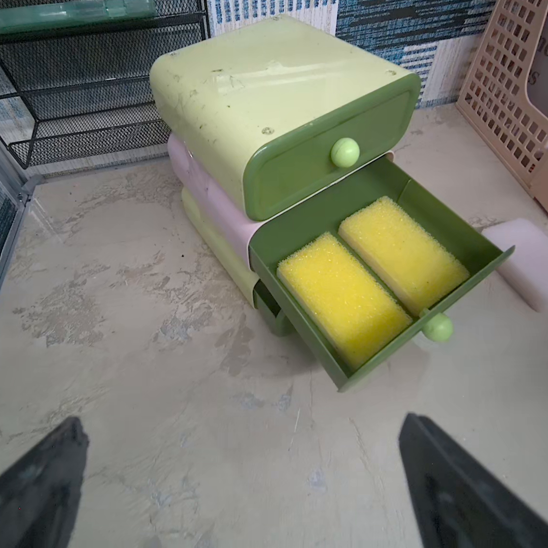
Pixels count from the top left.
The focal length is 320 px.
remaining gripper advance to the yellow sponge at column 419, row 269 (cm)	22
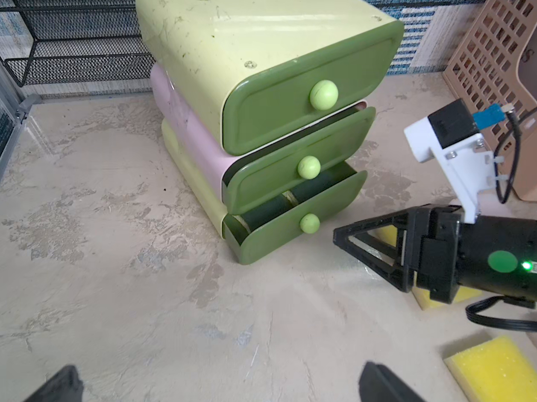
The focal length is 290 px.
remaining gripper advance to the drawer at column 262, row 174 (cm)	21
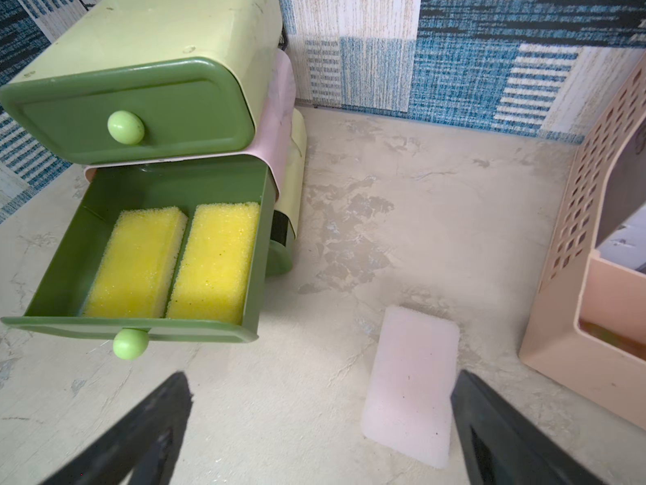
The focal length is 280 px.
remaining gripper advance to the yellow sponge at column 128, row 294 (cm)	15
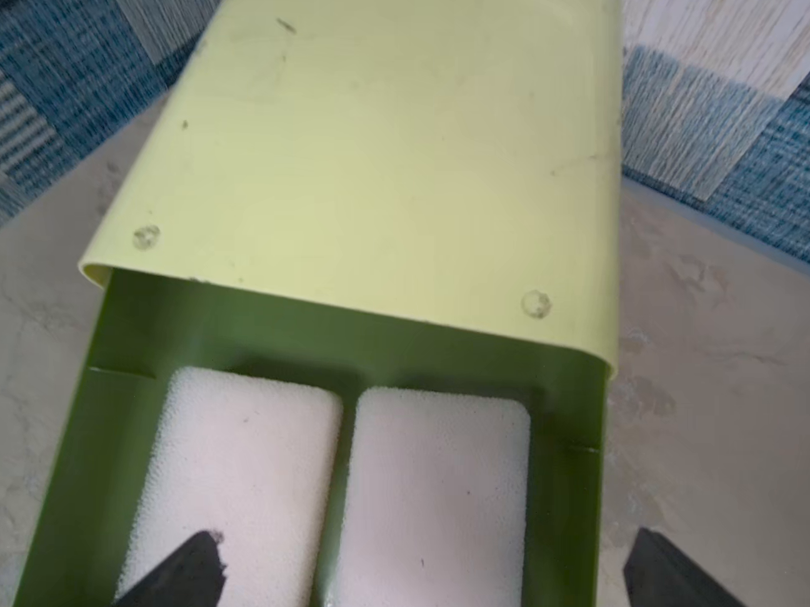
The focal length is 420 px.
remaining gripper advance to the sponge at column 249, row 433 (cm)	8
